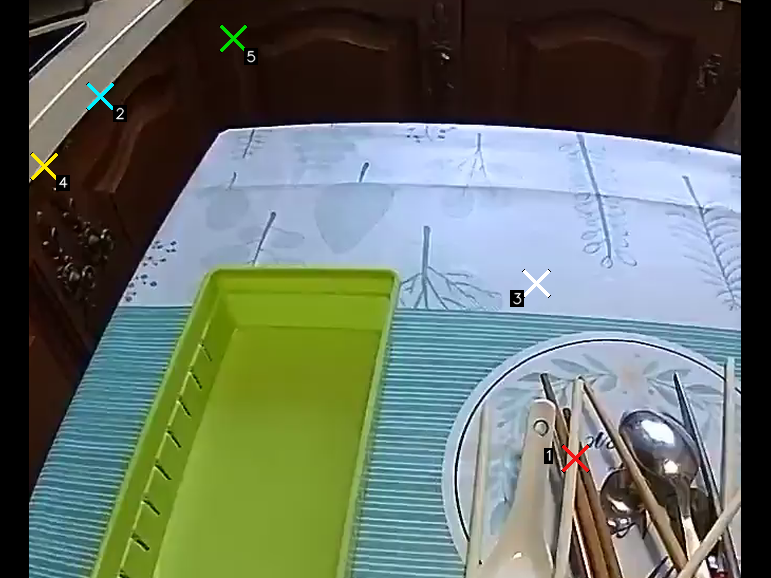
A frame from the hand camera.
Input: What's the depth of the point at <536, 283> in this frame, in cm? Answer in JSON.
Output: {"value_cm": 42.2}
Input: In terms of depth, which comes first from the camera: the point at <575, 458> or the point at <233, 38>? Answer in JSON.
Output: {"value": "point at <575, 458>"}
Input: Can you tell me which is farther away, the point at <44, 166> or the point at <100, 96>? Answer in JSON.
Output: {"value": "point at <100, 96>"}
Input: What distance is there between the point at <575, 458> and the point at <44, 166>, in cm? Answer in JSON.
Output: {"value_cm": 49.8}
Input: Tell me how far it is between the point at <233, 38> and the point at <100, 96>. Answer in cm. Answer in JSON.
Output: {"value_cm": 28.5}
